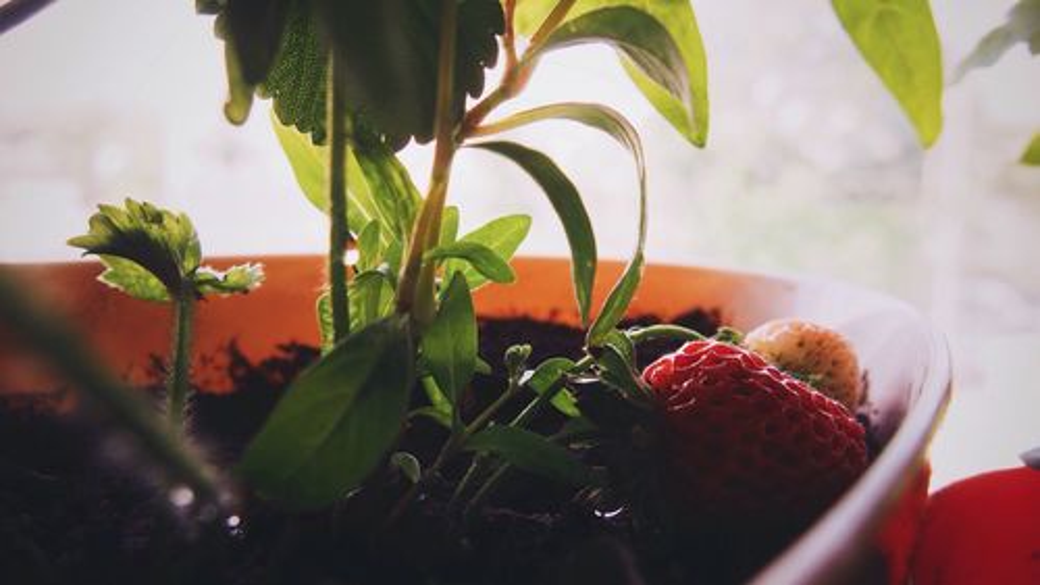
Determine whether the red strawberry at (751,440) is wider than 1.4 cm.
yes
